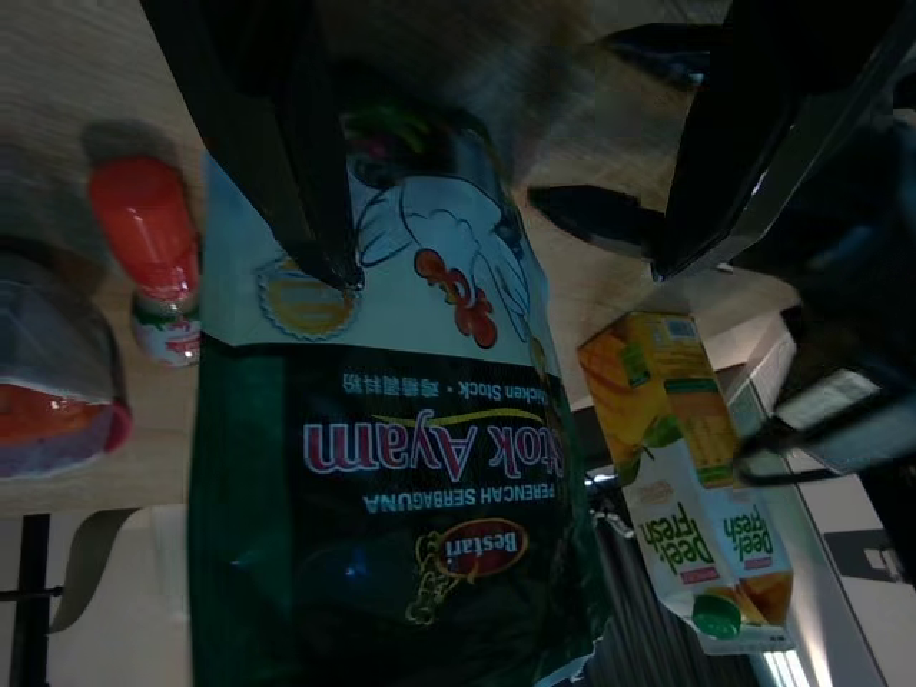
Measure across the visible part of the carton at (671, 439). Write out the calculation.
Real size ≈ 22.1 cm
Endpoints: (627, 317), (749, 652)
Apparent size = √((749 - 627)² + (652 - 317)²) = 357 px
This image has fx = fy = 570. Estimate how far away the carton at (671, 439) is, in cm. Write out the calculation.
Depth = focal length · real size / apparent size = 570 · 22.1 / 357 = 35.3 cm
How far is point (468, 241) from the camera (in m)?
0.175
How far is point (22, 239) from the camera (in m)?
0.211
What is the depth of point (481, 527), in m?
0.146
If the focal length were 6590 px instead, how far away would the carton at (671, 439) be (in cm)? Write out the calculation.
Depth = focal length · real size / apparent size = 6590 · 22.1 / 357 = 408.0 cm
